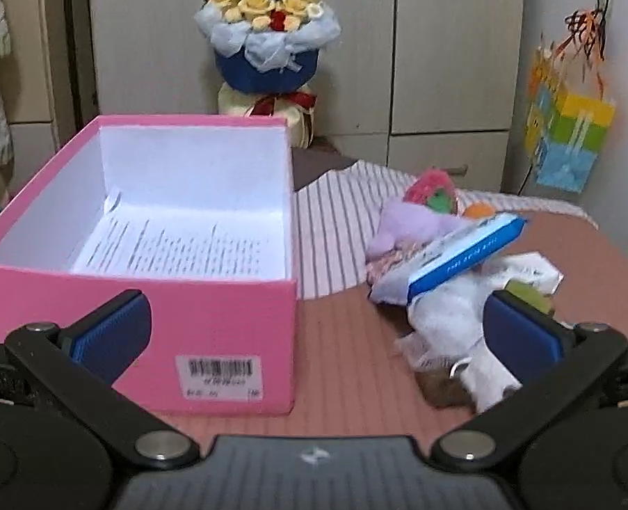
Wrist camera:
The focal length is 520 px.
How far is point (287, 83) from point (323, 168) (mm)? 319mm
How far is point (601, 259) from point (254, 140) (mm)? 397mm
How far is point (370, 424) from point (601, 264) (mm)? 334mm
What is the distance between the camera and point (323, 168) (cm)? 69.6cm
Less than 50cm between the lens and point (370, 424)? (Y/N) Y
